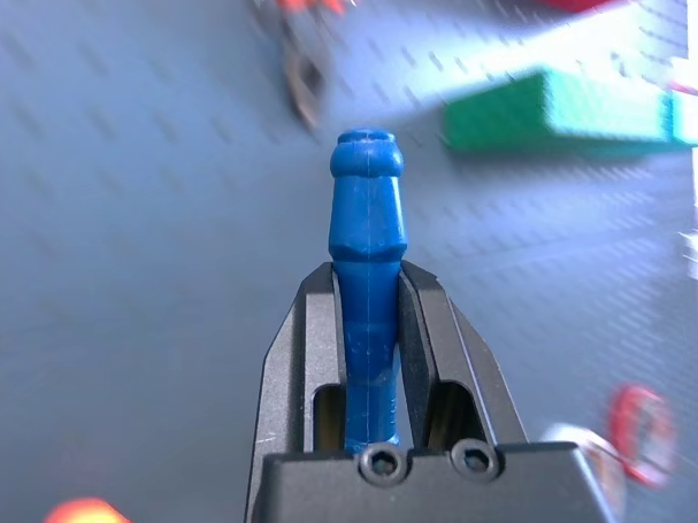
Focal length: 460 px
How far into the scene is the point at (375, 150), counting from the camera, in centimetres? It's about 11.7 centimetres away.
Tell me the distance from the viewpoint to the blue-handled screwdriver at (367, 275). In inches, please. Its depth is about 4.7 inches.
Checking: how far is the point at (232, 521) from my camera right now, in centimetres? The point at (232, 521) sits about 26.2 centimetres away.
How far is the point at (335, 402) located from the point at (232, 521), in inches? I'd say 8.8 inches.
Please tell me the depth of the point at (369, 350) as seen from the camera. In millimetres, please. Estimated at 121 millimetres.
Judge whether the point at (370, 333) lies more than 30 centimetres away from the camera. no
